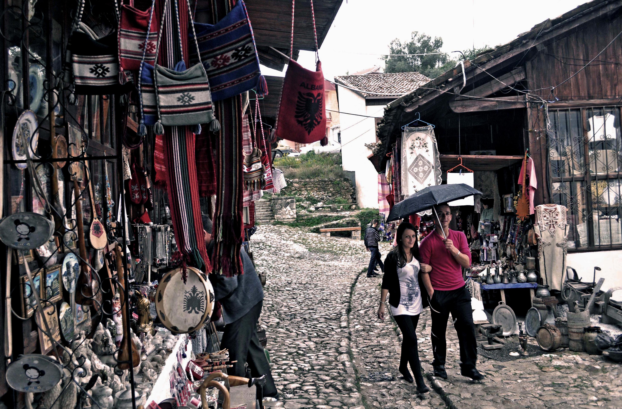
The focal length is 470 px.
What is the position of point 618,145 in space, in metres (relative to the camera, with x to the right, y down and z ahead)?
(5.19, -0.99, 7.88)

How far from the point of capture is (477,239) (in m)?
10.6

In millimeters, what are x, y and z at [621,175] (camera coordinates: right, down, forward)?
(5214, -481, 7832)

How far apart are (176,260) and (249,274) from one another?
180cm

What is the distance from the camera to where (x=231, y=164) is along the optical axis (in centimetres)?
249

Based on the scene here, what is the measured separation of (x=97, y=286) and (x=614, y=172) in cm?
811

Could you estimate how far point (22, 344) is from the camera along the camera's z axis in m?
2.27

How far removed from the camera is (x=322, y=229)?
25688 mm

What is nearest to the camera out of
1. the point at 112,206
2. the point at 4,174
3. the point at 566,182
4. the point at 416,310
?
the point at 4,174

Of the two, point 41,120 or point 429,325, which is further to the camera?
point 429,325

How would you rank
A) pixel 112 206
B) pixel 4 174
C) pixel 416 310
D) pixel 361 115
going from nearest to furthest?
pixel 4 174, pixel 112 206, pixel 416 310, pixel 361 115

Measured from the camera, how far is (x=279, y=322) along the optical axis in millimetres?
8898

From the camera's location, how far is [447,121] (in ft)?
32.2

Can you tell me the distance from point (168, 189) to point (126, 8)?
2.81 feet

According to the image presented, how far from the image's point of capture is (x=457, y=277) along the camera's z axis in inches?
218

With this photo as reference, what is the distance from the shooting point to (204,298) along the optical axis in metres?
2.52

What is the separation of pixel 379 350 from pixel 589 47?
633cm

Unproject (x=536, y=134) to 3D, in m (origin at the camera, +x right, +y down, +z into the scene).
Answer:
(3.83, -1.19, 7.91)

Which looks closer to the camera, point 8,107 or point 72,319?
point 8,107

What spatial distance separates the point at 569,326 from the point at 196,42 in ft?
20.5

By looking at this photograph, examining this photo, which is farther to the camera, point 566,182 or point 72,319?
point 566,182

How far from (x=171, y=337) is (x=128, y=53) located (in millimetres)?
2771

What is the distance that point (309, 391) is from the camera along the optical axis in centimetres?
555
